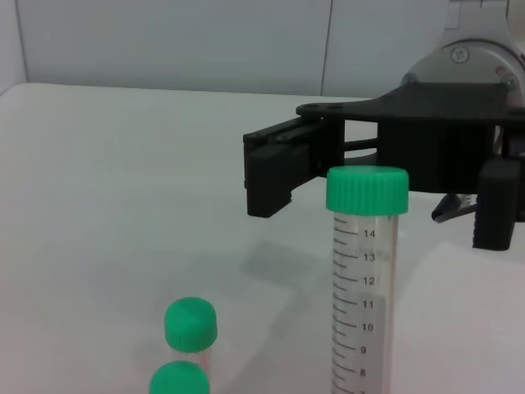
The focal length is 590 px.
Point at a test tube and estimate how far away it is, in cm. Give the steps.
Location: (179, 384)
Edge pixels: (149, 389), (209, 389)
Size in pixels = 209 − 149 = 60 px
Physical size ≈ 2.0 cm
Depth = focal length × physical size ÷ size in pixels = 590 × 2.0 ÷ 60 = 19.7 cm
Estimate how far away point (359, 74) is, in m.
0.732
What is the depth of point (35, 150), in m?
0.597
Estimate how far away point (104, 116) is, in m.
0.675
